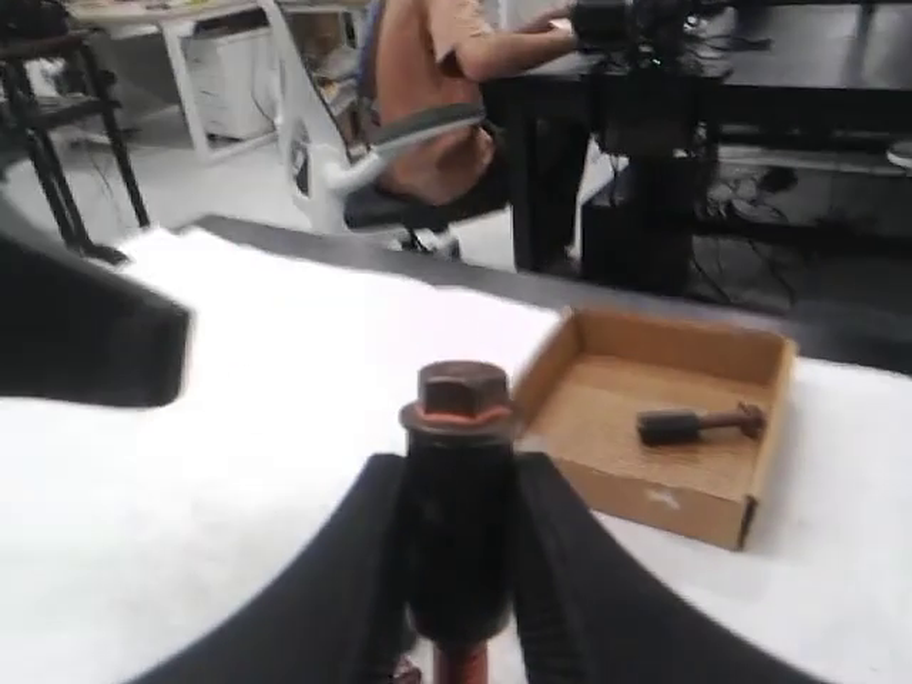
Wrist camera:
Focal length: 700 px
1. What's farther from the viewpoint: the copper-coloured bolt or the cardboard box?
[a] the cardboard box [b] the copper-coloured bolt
[a]
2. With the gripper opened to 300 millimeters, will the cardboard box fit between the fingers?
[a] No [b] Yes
[b]
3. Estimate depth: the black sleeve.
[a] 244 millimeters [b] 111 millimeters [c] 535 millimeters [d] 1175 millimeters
[b]
